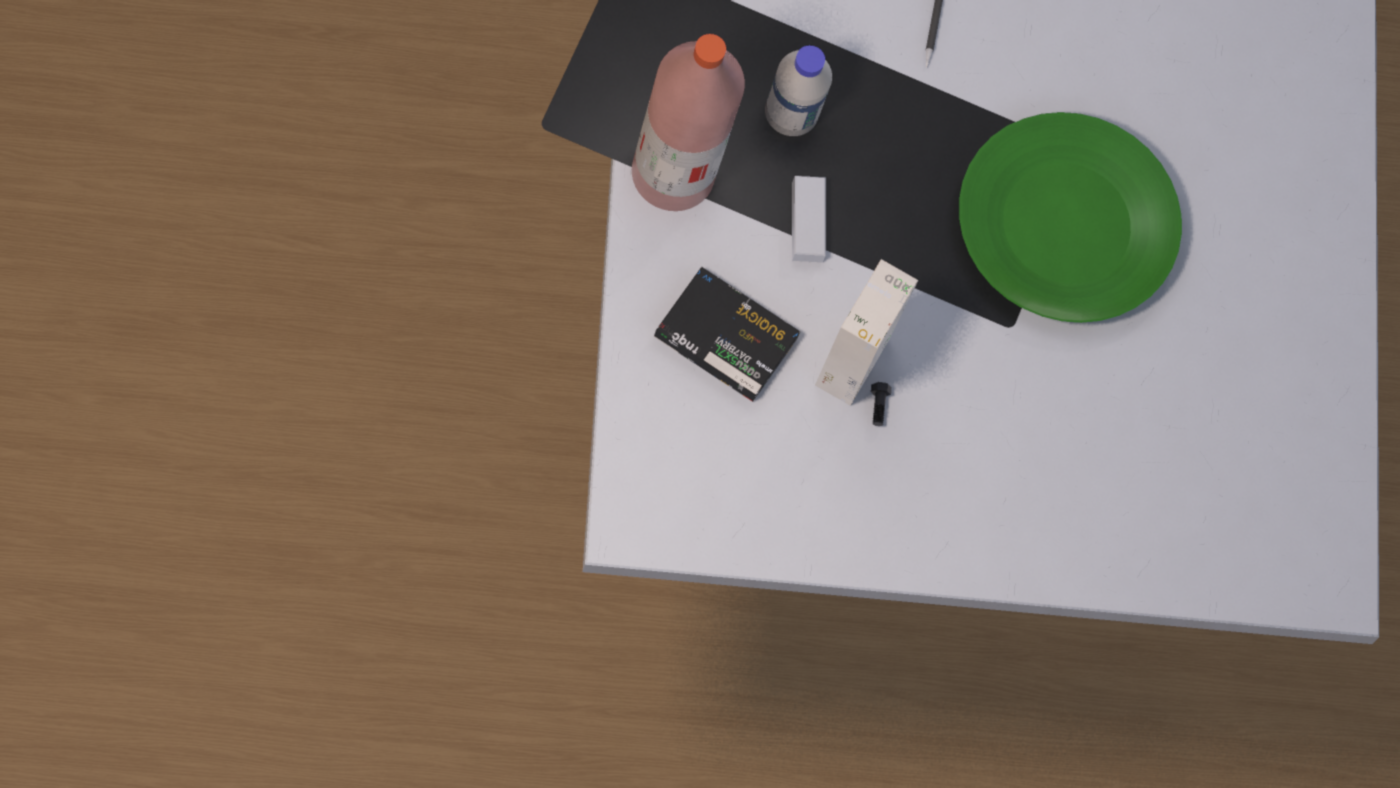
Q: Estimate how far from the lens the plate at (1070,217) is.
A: About 13.4 feet from the camera.
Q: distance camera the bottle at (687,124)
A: Around 12.6 feet.
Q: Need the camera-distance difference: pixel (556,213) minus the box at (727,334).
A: by 3.3 feet
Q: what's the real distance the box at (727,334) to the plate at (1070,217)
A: The distance is about 1.3 feet.
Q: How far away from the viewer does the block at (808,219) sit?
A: It's about 13.2 feet away.
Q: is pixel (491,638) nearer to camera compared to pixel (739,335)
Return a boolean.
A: False
